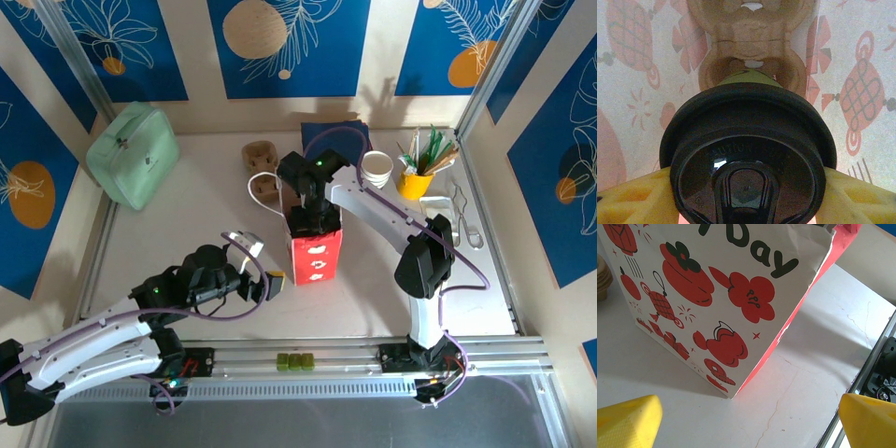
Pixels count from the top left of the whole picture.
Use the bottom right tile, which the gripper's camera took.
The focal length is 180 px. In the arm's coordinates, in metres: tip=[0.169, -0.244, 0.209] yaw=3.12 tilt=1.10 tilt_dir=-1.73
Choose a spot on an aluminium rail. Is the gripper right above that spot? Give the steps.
Aluminium rail: pixel (870, 364)
Going straight down, the gripper lands at: (712, 444)
Gap right in the picture ≈ 0.327 m
Gap up in the picture ≈ 0.158 m
Picture right, in the arm's axes = (cos(yaw), sin(yaw)) = (cos(3.12), sin(3.12)) = (-1.000, 0.022)
Picture up, in the arm's axes = (-sin(yaw), cos(yaw)) = (-0.022, -1.000)
Move = gap right × picture right + gap up × picture up = 0.327 × (-1.000, 0.022) + 0.158 × (-0.022, -1.000) = (-0.330, -0.151) m
Goal = tip + move = (0.169, -0.244) + (-0.330, -0.151) = (-0.161, -0.395) m
Length of the move = √((-0.330)² + (-0.151)²) = 0.363 m
Lined up (within 0.02 m)? 0.363 ≥ 0.02, so no
